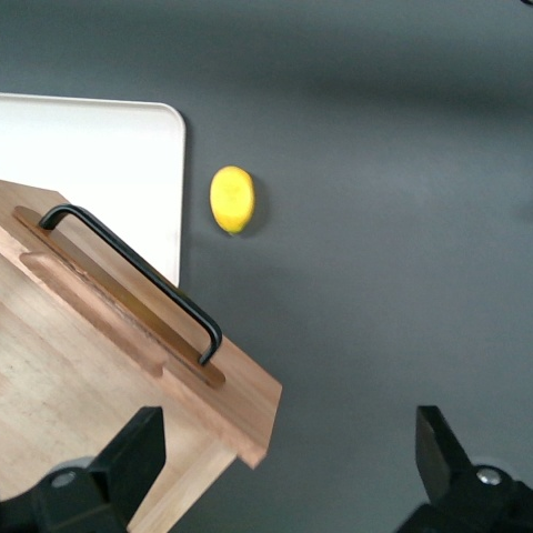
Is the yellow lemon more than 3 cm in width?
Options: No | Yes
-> Yes
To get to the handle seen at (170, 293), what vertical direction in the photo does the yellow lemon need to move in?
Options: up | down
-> down
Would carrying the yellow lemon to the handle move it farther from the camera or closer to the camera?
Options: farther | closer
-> closer
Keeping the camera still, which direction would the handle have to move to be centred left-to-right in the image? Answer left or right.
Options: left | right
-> right
